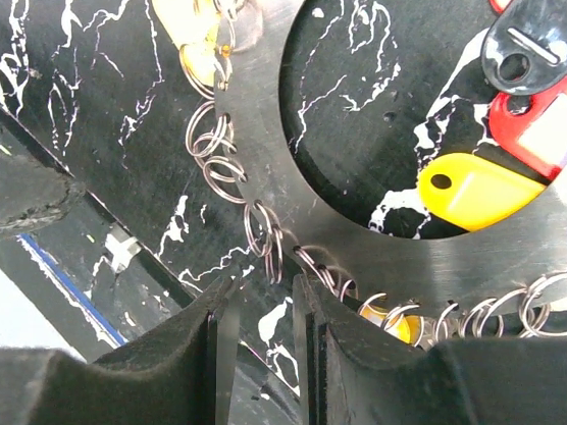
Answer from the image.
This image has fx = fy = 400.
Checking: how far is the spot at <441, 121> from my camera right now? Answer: 12.1 centimeters
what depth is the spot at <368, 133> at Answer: 13.3 centimeters
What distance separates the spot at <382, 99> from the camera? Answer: 12.8 centimeters
